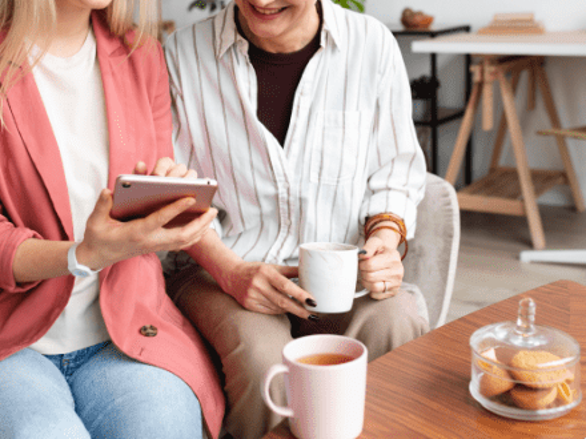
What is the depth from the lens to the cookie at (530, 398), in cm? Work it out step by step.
Edges: (509, 394), (557, 395)
Actual size across the line of sight ≈ 5.0 cm
Size in the image = √((557 - 509)² + (395 - 394)²) = 48 px
Focal length ≈ 750 px
Distance from the camera = focal length × actual size / size in the image = 750 × 5.0 / 48 = 78.1 cm
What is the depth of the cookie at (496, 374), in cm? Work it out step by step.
Edges: (481, 353), (504, 393)
Actual size across the line of sight ≈ 4.9 cm
Size in the image = √((504 - 481)² + (393 - 353)²) = 46 px
Distance from the camera = focal length × actual size / size in the image = 750 × 4.9 / 46 = 79.9 cm
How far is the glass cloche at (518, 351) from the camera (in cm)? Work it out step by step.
Edges: (525, 297), (525, 421)
Actual size across the line of sight ≈ 13.2 cm
Size in the image = 421 - 297 = 124 px
Distance from the camera = focal length × actual size / size in the image = 750 × 13.2 / 124 = 79.8 cm
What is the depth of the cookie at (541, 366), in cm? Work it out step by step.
Edges: (510, 371), (573, 373)
Actual size across the line of sight ≈ 6.7 cm
Size in the image = √((573 - 510)² + (373 - 371)²) = 63 px
Distance from the camera = focal length × actual size / size in the image = 750 × 6.7 / 63 = 79.8 cm
